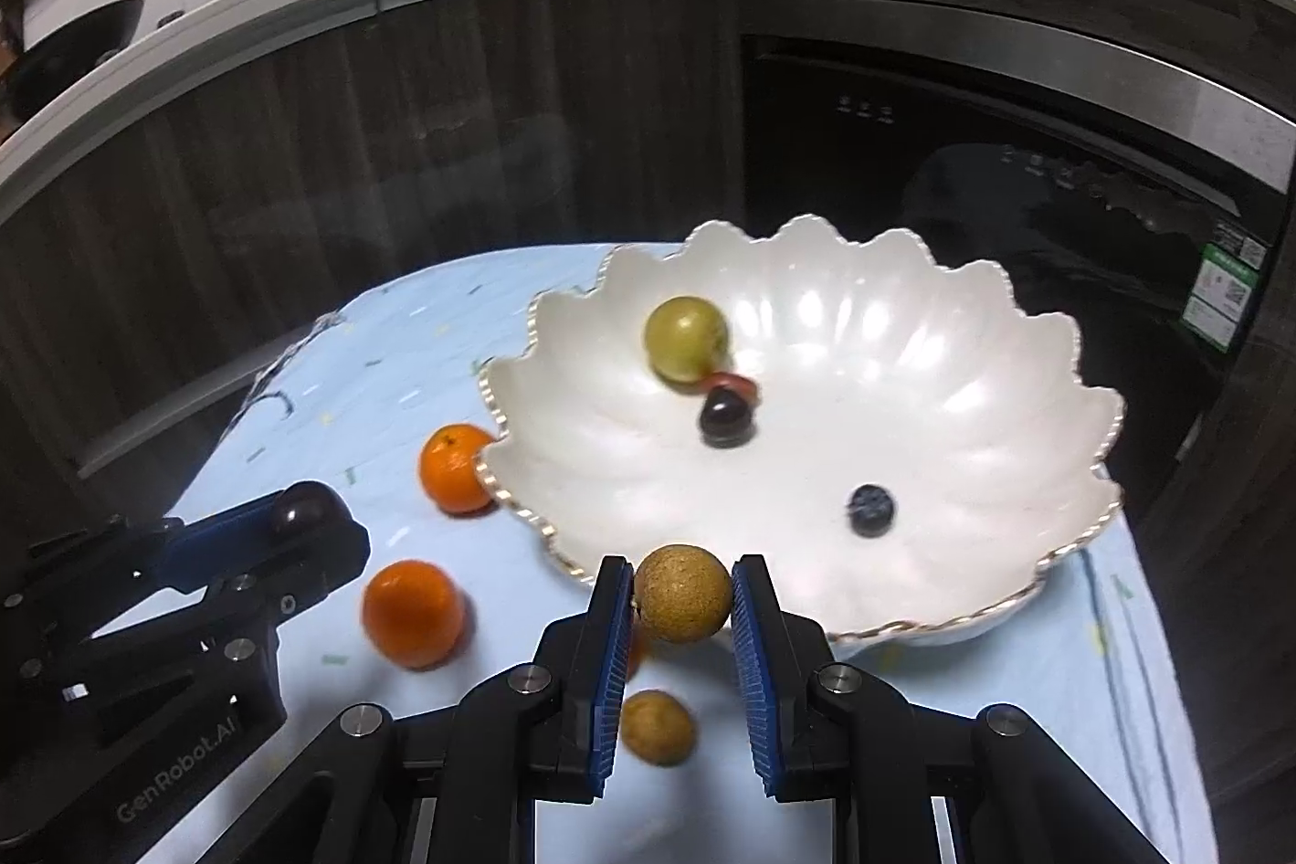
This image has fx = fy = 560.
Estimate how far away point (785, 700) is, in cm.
7.2
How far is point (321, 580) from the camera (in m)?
0.13
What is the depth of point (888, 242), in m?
0.32
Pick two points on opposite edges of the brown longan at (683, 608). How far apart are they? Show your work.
True span ≈ 2.1 cm
Edges: (683, 544), (683, 644)
Span in the image = 644 − 544 = 100 px
